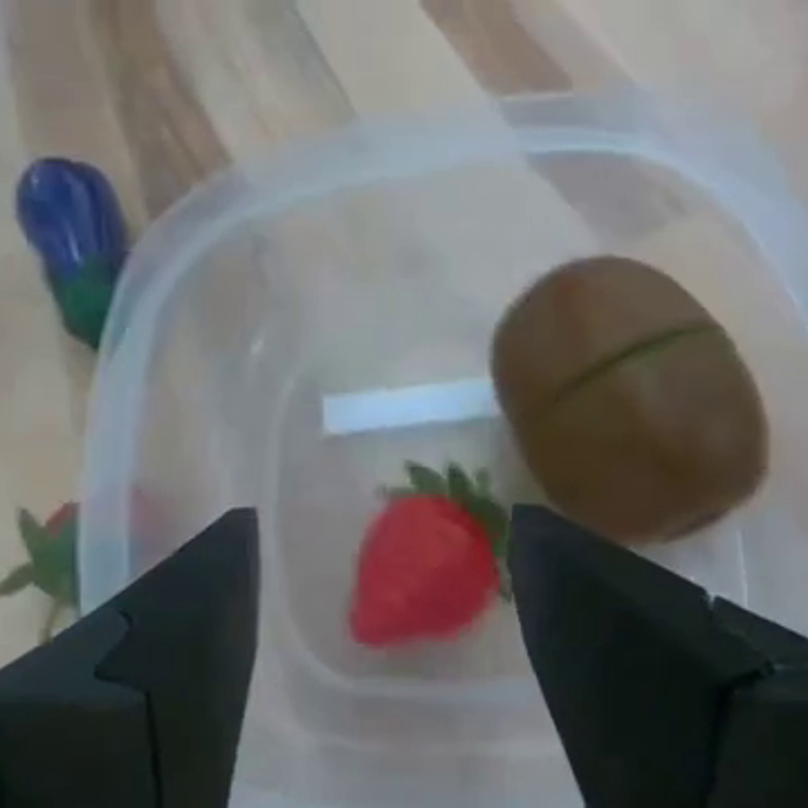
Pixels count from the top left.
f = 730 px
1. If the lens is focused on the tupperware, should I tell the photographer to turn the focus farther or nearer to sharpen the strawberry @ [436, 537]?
nearer
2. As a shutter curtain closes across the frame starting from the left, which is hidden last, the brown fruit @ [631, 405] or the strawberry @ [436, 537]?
the brown fruit
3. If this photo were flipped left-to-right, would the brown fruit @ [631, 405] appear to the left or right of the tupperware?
left
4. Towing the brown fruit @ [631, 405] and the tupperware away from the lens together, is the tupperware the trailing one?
no
